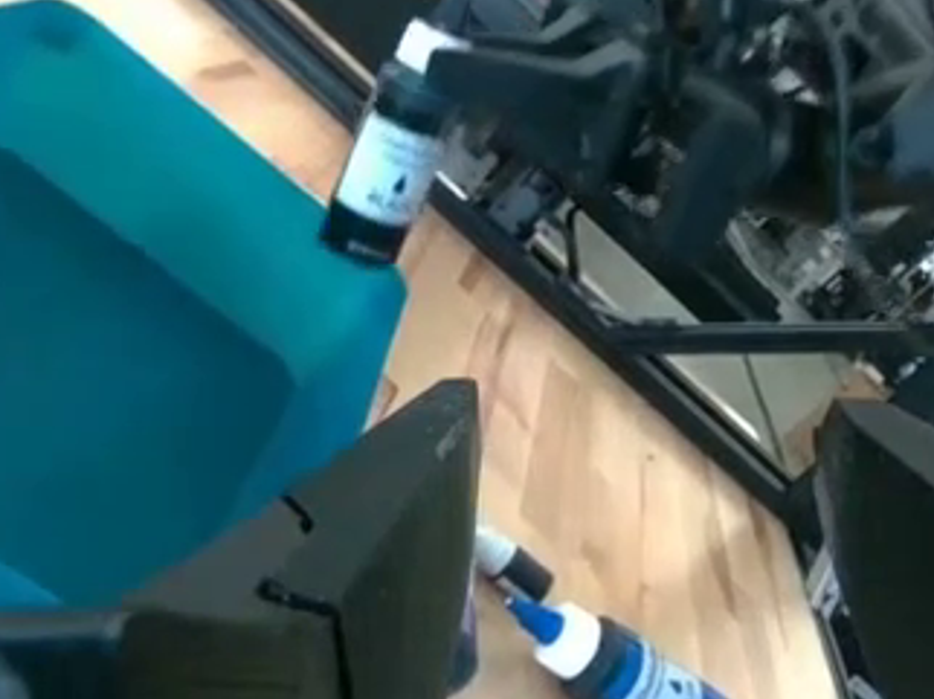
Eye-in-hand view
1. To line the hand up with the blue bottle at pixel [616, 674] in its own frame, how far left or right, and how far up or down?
Right 0.6 cm, down 21.4 cm.
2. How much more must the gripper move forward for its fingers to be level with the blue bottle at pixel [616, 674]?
18.5 cm.
